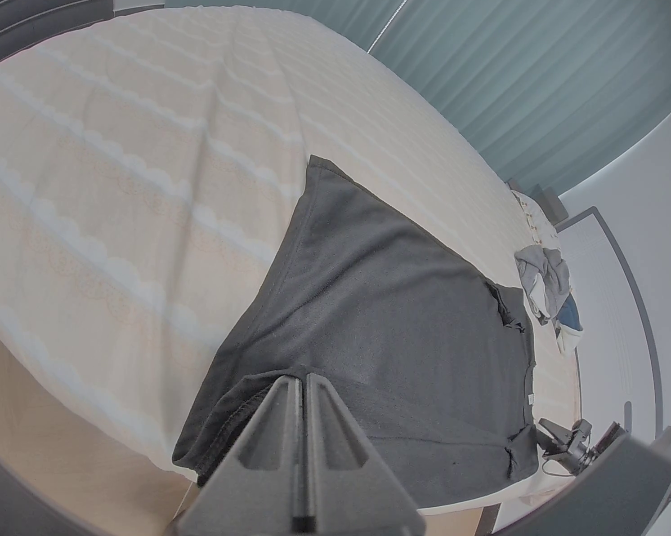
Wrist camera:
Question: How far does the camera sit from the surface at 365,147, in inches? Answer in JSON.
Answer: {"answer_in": 14.1}

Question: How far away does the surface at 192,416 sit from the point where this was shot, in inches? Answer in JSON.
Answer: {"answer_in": 4.4}

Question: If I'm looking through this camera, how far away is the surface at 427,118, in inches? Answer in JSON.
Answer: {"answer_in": 29.5}

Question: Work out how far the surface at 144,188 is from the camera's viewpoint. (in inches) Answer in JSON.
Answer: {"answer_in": 5.5}

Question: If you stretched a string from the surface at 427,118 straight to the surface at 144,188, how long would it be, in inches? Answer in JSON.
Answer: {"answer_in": 36.3}

